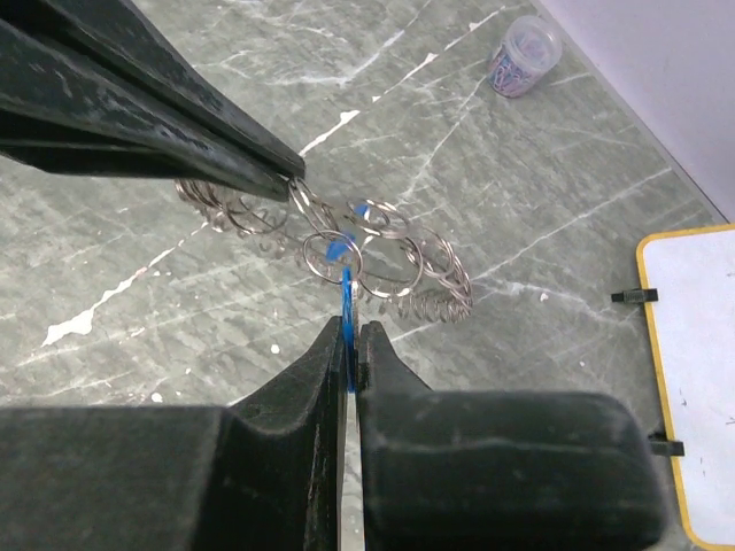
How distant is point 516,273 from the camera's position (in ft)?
1.48

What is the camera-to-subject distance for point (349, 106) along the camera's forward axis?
437 millimetres

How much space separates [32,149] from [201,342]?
248 mm

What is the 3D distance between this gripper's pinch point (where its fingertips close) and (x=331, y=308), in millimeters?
246

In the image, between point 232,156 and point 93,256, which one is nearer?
point 232,156

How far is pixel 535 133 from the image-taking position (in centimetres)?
49.2

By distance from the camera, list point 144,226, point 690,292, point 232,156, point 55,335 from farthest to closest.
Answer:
point 690,292, point 144,226, point 55,335, point 232,156

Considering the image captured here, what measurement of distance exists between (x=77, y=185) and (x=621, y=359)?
528mm

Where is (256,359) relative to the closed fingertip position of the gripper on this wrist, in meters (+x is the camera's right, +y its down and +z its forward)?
(-0.094, 0.054, 0.218)

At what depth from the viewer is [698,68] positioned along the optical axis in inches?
18.93

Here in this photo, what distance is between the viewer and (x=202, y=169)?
0.12m

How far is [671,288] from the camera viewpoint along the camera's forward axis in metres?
0.45

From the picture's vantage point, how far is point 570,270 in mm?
468

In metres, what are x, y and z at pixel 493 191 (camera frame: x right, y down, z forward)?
(0.120, -0.083, 0.462)

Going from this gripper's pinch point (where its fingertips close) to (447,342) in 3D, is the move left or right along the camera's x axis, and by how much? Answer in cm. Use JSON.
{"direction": "right", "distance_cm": 6.8}

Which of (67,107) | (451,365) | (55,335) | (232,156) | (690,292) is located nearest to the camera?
(67,107)

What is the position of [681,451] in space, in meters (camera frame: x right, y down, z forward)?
(0.286, 0.168, 0.418)

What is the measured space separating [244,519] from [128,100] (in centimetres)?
10.1

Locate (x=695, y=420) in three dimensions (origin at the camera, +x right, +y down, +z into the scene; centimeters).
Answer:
(30.5, 14.2, 42.6)

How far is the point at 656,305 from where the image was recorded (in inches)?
17.75

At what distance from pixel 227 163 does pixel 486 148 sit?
0.39 metres

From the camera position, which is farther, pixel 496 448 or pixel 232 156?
pixel 232 156

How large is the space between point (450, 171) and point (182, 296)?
0.28 metres

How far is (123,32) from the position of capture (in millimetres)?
98

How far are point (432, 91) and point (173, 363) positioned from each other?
1.168 feet

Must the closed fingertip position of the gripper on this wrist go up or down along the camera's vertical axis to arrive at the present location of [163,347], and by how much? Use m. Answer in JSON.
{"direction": "down", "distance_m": 0.042}
